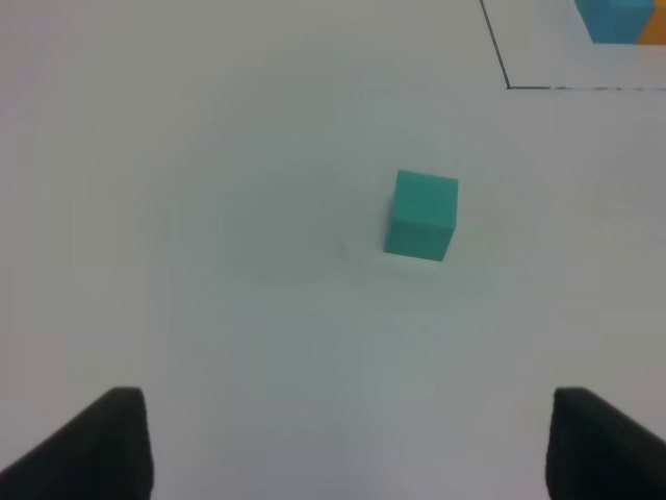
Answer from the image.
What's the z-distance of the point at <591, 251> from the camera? 43.7 centimeters.
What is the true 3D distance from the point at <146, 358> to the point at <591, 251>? 30.0 centimeters.
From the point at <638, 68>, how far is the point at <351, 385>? 39.6 centimeters.
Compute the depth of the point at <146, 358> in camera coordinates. 36.4 centimeters.
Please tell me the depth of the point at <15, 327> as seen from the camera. 36.9 centimeters.
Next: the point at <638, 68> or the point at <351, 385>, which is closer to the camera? The point at <351, 385>.
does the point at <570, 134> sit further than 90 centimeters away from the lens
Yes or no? No.
